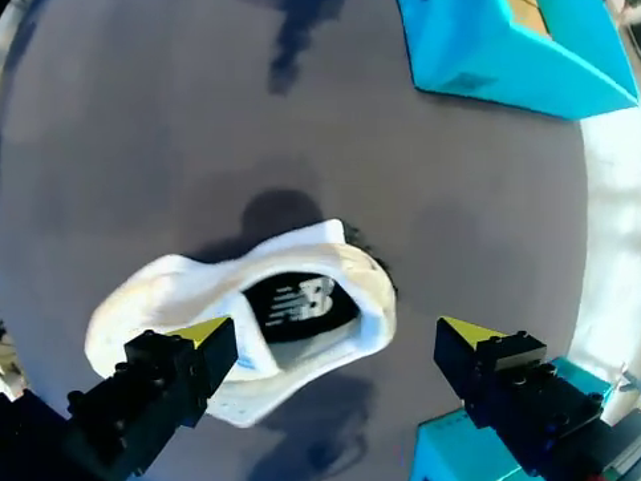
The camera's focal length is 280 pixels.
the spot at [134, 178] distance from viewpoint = 8.6 inches
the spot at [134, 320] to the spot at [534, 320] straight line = 18.5 inches
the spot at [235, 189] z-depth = 9.2 inches
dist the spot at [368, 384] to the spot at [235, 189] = 9.6 inches
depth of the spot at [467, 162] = 10.2 inches
